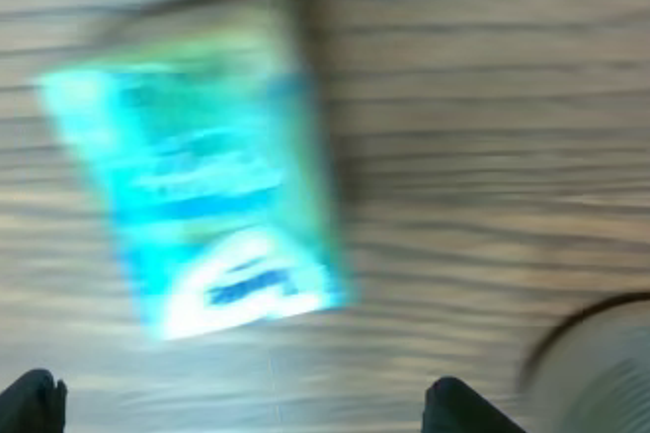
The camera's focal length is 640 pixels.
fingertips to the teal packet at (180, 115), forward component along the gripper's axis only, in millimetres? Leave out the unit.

56

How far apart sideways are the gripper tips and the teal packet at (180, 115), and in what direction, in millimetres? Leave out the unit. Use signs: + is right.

-17

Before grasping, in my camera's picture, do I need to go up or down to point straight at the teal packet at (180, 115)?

up

